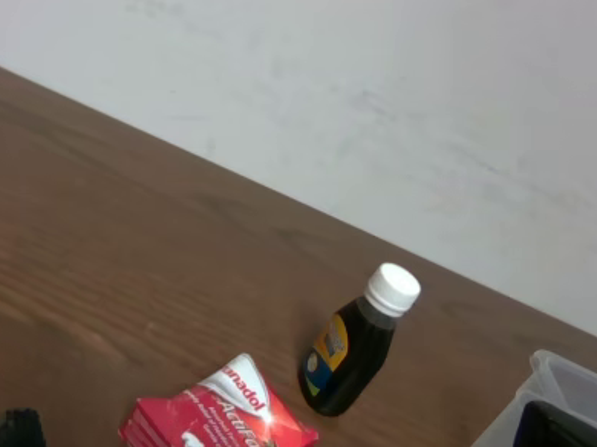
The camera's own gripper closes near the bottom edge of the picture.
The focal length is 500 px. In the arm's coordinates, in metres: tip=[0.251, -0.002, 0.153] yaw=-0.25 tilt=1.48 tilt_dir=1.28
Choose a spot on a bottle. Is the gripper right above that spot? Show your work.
Bottle: pixel (345, 358)
Going straight down, the gripper lands: below the picture
Offset right in the picture: about 0.109 m
Offset up in the picture: about 0.178 m
Picture right, in the arm's axes = (cos(yaw), sin(yaw)) = (cos(-0.25), sin(-0.25)) = (0.969, -0.247)
Picture up, in the arm's axes = (-sin(yaw), cos(yaw)) = (0.247, 0.969)
Move = offset right * picture right + offset up * picture up = 0.109 * (0.969, -0.247) + 0.178 * (0.247, 0.969) = (0.150, 0.146) m
Target = tip + move = (0.251, -0.002) + (0.150, 0.146) = (0.401, 0.144) m
Distance to move = sqrt(0.150^2 + 0.146^2) = 0.209 m
Lined up (within 0.02 m)? 0.209 >= 0.02, so no
